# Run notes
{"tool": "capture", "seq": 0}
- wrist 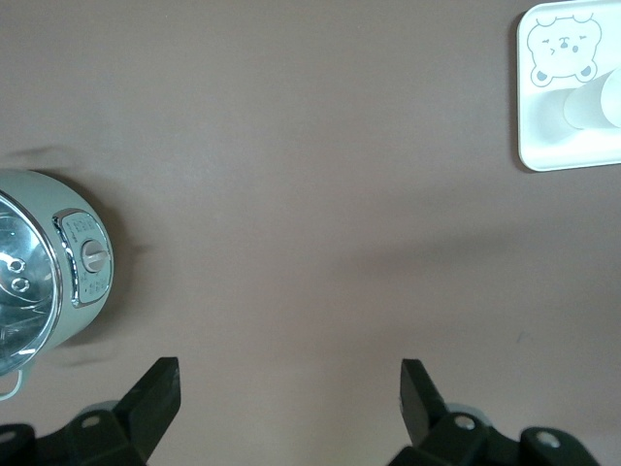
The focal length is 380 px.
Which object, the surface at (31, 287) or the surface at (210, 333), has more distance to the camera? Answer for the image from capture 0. The surface at (210, 333).
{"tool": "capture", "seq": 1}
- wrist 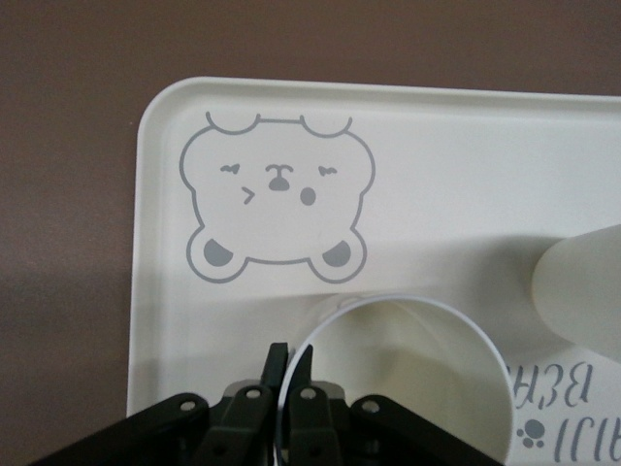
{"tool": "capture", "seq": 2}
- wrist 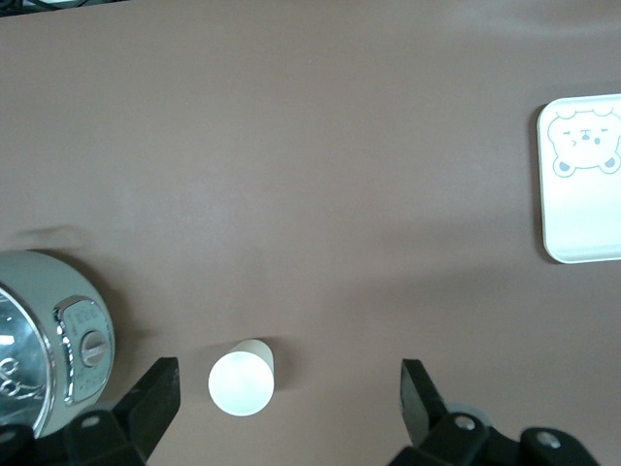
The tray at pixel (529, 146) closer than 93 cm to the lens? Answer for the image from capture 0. yes
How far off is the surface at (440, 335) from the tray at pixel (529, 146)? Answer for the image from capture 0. I'd say 30.7 cm.
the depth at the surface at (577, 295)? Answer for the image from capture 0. 57.4 cm, roughly.
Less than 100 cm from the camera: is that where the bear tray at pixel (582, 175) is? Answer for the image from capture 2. yes
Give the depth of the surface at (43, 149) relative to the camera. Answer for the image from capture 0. Estimated at 52.3 cm.
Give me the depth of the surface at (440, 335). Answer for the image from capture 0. About 57.8 cm from the camera.
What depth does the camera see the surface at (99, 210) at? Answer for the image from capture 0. Its depth is about 53.7 cm.
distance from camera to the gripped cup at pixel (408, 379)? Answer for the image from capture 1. Depth: 18.8 cm.
